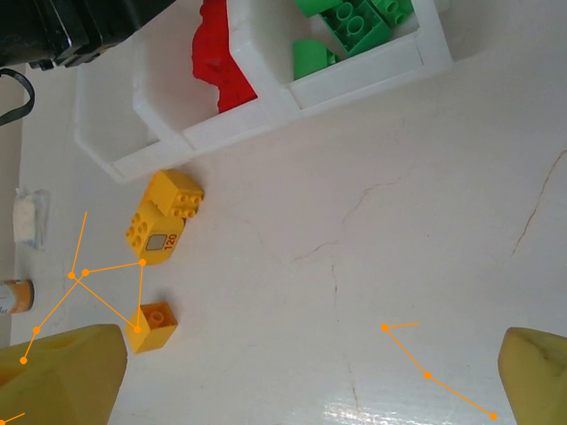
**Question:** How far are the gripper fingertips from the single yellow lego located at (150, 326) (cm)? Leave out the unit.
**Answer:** 32.5

